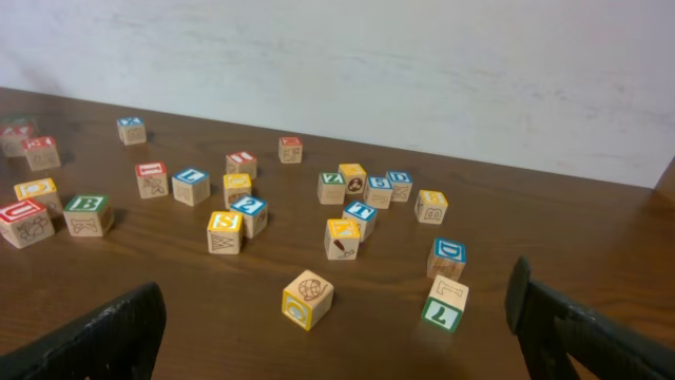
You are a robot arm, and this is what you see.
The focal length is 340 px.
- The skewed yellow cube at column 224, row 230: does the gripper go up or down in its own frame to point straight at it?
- Down
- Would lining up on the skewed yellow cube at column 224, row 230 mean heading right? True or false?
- False
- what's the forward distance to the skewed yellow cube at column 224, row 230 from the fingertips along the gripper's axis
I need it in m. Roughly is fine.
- 0.20 meters
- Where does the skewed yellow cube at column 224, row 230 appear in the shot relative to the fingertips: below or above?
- Above
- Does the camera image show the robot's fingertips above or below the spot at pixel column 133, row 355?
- Above
